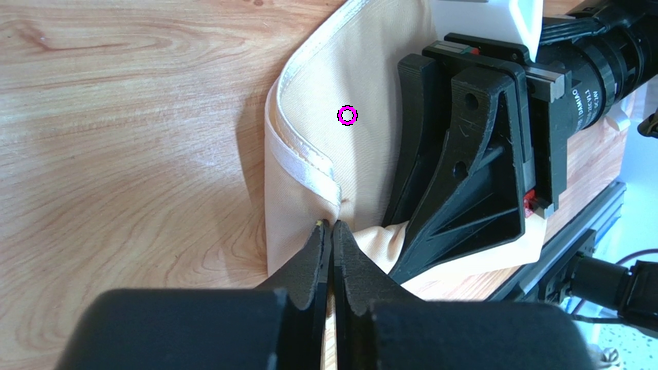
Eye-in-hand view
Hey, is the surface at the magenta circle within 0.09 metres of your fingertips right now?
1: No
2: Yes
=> 2
